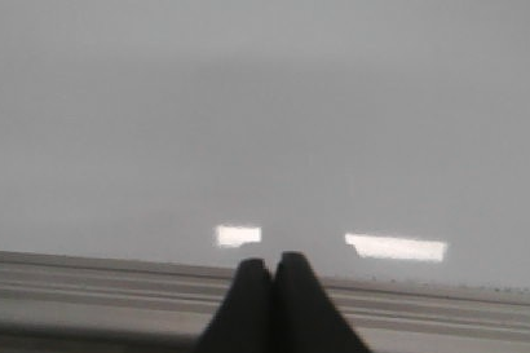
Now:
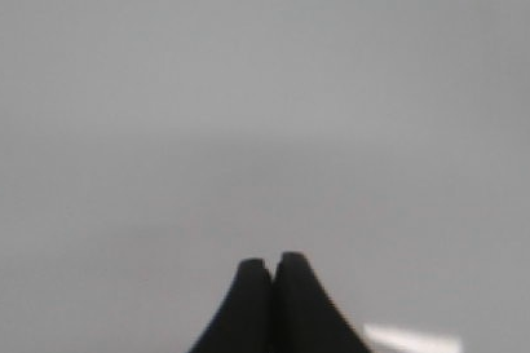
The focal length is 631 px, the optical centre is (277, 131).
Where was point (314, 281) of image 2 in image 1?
on the gripper
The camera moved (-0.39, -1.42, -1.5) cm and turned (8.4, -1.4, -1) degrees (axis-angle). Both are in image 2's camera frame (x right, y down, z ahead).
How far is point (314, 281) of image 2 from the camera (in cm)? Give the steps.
Same point in image 1: it moves with the camera, so can't triangulate
Depth by eye ≈ 10.2 cm
